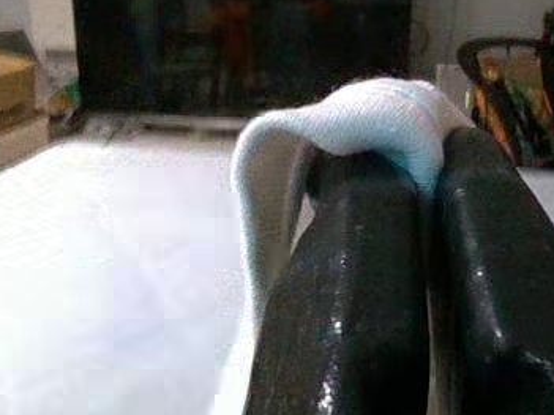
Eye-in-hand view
Q1. How far from the camera would you say the spot at (141, 251) is?
A1. 57 cm

Q2. Which is closer to where the photo was taken from, the spot at (142, 272) or the spot at (95, 224)?
A2. the spot at (142, 272)

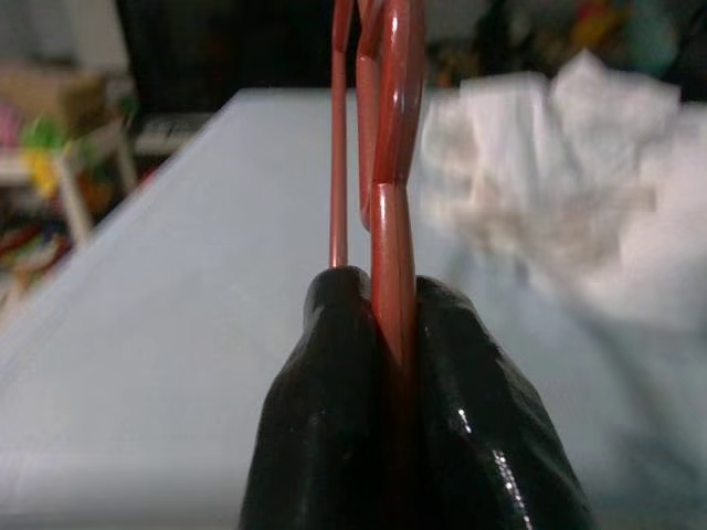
Q3. How far from the camera would you say the spot at (605, 234) is?
A3. 29 cm

Q4. Which is closer to where the photo was taken from, the spot at (66, 442) or the spot at (533, 400)?
A4. the spot at (533, 400)

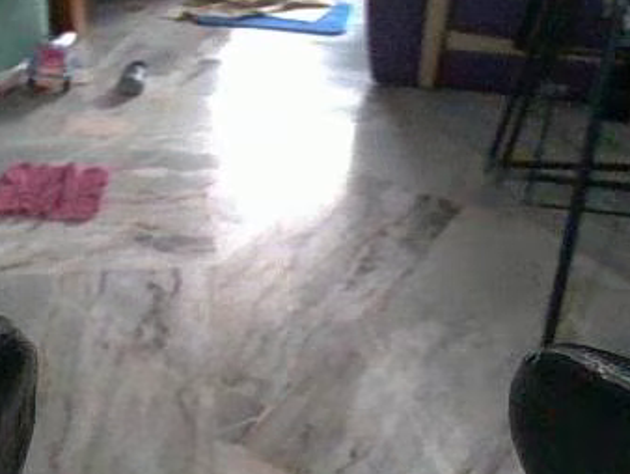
Q5. How far from the camera would you say the spot at (263, 456) is?
A5. 109 cm

Q6. Which is closer to where the photo was taken from, the spot at (191, 405) or the spot at (118, 297)?
A6. the spot at (191, 405)

